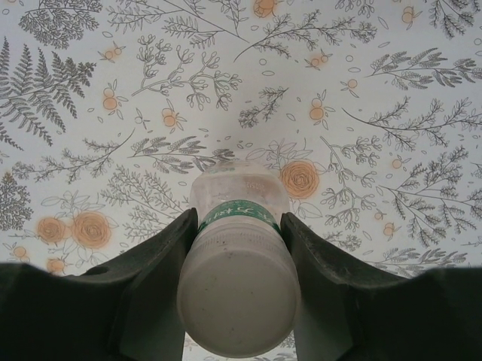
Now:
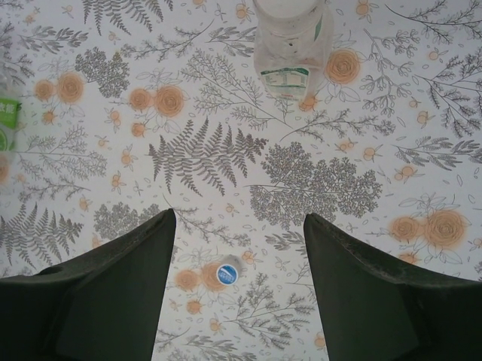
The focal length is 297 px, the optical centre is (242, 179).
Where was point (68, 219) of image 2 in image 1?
out of view
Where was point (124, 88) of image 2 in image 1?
[27, 218]
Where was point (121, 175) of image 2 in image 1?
hidden
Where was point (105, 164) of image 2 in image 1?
hidden
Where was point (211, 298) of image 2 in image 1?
out of view
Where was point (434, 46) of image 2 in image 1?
[397, 153]
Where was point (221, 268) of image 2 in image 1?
out of view
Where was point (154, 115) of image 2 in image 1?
[74, 248]
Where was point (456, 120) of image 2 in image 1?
[422, 230]
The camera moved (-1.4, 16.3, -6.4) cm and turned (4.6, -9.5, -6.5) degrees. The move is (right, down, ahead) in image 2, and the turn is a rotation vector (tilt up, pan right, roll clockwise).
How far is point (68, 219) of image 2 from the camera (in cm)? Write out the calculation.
In image 1: out of view, so can't triangulate
Estimated depth ≈ 42.5 cm
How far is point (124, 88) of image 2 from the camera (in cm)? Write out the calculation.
In image 1: (27, 218)
Lens distortion: small
Corrected for the turn = (27, 218) rotated by (-4.6, 9.5, 6.5) degrees = (89, 218)
Shift in y = 218 − 88 = 130 px
Pixels from centre = 218 − 179 = 39 px
Depth = (focal length × move down − pixels from centre × move ahead) / shift = (297 × 16.3 − 39 × (-6.4)) / 130 = (4841.1 − (-249.6)) / 130 = 5090.7 / 130 = 39.2 cm
